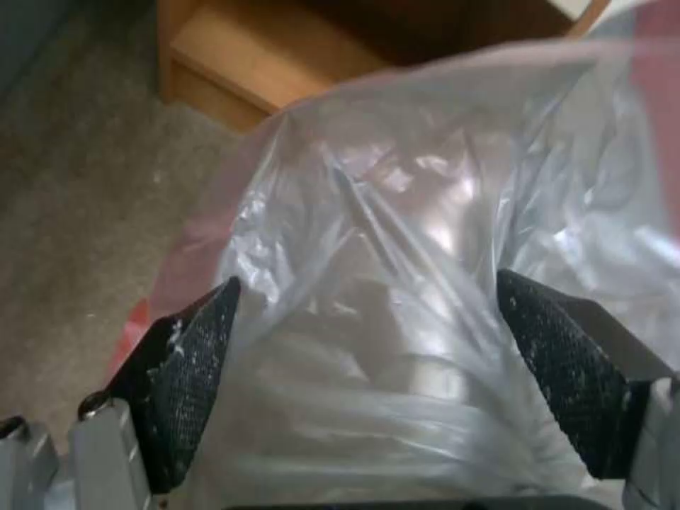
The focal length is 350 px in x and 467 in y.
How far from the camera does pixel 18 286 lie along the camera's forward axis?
1.060 ft

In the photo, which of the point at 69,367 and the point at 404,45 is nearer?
the point at 69,367

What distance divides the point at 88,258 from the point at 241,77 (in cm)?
23.7

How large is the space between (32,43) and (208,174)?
22.1 cm

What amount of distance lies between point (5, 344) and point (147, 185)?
0.177m

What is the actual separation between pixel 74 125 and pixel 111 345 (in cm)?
21.7

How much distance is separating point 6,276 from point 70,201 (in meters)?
0.080

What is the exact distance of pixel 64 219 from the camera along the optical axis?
14.24 inches

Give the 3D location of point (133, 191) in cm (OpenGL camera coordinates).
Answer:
(-24.3, 6.0, -40.1)

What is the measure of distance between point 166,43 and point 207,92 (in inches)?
2.40

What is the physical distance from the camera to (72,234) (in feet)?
1.178

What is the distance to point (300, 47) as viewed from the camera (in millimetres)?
504

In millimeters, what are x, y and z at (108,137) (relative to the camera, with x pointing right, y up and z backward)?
(-282, 111, -414)

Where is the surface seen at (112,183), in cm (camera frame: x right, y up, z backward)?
(-26.5, 6.6, -39.6)

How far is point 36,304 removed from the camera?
32.3cm

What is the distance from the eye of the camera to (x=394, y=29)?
0.621m

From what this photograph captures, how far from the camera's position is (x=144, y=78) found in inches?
18.25

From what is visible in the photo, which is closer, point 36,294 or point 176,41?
point 36,294

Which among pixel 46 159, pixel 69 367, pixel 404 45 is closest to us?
pixel 69 367

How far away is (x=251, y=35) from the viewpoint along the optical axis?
0.475 meters

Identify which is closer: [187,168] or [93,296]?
[93,296]

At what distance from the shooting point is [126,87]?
17.63 inches

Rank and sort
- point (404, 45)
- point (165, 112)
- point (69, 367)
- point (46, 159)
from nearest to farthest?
point (69, 367) → point (46, 159) → point (165, 112) → point (404, 45)
